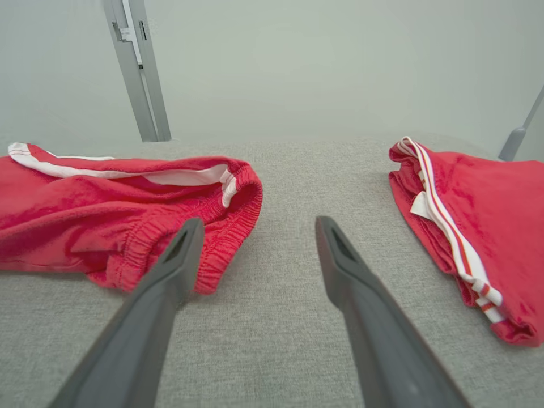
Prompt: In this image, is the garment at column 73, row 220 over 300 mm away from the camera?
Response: No.

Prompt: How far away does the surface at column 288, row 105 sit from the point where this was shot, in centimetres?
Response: 68.8 cm.

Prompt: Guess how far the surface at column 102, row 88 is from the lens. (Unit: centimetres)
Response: 60.8 cm.

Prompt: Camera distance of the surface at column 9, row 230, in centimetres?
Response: 16.3 cm.

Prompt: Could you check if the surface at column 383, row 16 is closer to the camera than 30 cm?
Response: No.

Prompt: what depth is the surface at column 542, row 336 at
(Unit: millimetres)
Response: 167 mm.

